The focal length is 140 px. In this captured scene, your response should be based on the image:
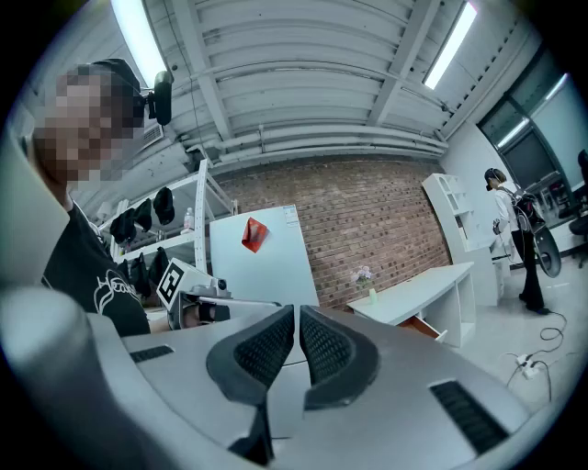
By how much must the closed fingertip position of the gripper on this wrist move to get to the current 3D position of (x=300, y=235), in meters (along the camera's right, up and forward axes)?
(0.048, 0.034, 0.735)

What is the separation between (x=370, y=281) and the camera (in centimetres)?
139.1

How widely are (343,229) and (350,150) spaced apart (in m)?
1.224

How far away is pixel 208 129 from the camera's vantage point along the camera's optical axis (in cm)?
136.2

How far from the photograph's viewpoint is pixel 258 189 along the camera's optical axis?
5.603 ft

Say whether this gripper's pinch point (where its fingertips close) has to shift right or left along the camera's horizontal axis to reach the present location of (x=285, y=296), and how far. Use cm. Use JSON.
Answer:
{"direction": "left", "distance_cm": 4.3}

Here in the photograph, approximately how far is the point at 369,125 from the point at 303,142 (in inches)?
41.58

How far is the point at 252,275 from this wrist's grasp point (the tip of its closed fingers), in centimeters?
74.5

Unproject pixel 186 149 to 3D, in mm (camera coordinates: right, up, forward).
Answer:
(-1429, 1104, 1391)

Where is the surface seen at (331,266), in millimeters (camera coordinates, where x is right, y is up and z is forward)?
(402, -372, 1448)

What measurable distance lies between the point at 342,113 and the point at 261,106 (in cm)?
106.1

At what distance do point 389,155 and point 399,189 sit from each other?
0.667 metres

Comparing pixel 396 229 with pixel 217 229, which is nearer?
pixel 217 229

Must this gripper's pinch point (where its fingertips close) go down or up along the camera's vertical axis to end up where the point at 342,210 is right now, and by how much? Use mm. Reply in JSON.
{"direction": "up", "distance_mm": 316}

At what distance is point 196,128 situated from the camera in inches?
50.88

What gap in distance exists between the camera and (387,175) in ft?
5.699

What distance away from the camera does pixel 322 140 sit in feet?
5.174

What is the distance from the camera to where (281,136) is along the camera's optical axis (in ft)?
4.750

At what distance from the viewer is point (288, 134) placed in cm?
143.5

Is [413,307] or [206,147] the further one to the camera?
[206,147]

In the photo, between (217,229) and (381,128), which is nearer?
(217,229)

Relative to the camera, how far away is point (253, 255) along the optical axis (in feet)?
2.670

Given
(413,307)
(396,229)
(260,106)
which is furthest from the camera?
(396,229)

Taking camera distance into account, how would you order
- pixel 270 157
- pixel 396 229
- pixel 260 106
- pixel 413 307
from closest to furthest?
pixel 413 307 < pixel 260 106 < pixel 396 229 < pixel 270 157

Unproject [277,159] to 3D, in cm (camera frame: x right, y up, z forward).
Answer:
(-23.9, 102.4, 179.7)

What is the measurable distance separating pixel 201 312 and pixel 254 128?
2.052m

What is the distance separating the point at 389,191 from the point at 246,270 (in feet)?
6.557
